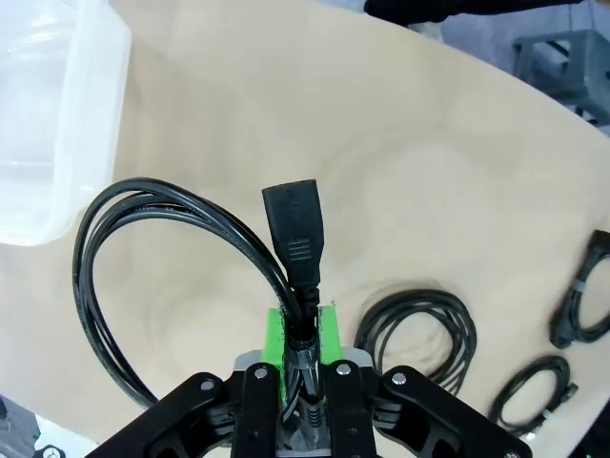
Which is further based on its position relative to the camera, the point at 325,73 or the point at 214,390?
the point at 325,73

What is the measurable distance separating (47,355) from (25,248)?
14.6cm

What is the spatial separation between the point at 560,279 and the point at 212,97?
433 mm

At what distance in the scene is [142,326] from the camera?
1.090 ft

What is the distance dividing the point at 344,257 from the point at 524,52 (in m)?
1.264

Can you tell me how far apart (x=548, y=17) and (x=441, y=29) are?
58.3cm

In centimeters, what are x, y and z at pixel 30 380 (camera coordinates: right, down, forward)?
(-39.5, 21.0, 35.3)

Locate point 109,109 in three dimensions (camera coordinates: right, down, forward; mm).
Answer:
(-162, -104, 242)

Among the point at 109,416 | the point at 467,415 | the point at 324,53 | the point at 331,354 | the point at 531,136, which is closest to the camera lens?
the point at 467,415

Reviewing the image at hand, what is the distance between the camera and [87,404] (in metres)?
0.362

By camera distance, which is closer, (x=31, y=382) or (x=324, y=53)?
(x=324, y=53)

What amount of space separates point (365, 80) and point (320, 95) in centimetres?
4.3

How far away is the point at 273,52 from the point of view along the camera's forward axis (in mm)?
272

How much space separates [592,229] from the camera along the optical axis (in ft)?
1.056

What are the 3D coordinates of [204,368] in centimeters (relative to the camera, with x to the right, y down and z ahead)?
(-10.8, 14.5, 34.6)

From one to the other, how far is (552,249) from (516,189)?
3.72 inches

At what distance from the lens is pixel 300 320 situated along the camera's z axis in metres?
0.139

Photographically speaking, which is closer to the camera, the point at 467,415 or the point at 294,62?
the point at 467,415

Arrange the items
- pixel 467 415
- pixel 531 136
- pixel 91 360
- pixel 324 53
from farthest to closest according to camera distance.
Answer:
pixel 91 360
pixel 531 136
pixel 324 53
pixel 467 415

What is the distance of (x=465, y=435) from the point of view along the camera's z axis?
0.073 metres

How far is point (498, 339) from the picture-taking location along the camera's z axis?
0.351m

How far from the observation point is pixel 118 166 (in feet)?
0.955

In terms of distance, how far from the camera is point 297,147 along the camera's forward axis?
0.293 metres
